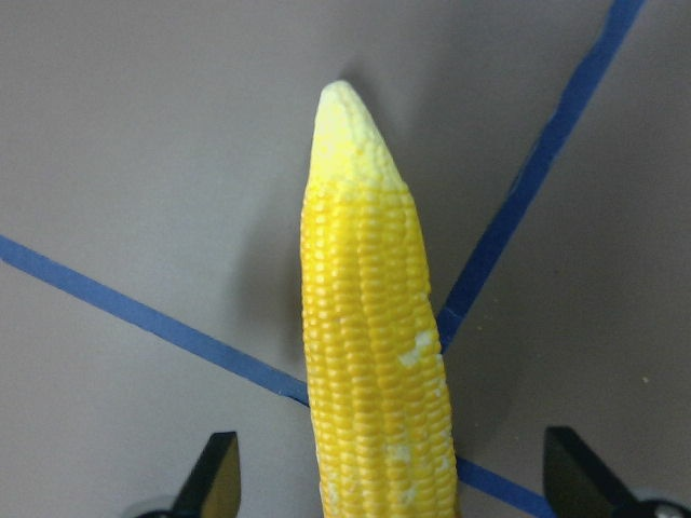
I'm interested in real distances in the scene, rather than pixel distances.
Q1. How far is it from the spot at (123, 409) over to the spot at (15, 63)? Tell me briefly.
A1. It's about 14.3 centimeters.

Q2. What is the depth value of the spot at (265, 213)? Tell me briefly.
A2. The depth is 19.5 centimeters.

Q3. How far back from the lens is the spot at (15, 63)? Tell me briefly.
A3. Maybe 18.7 centimeters.

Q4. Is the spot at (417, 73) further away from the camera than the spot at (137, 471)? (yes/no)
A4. No.

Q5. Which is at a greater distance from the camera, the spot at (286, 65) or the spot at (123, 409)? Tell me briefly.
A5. The spot at (123, 409).

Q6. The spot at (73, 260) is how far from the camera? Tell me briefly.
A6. 20.2 centimeters from the camera.

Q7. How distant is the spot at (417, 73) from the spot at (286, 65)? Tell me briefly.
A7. The distance is about 4.8 centimeters.

